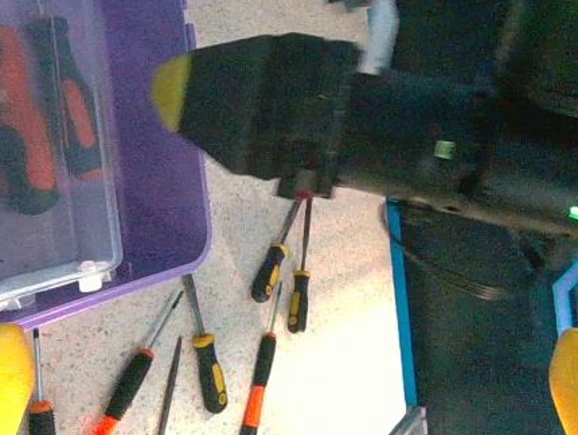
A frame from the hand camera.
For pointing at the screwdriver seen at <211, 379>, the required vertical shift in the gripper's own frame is down.
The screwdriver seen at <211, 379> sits 334 millimetres from the gripper's fingertips.
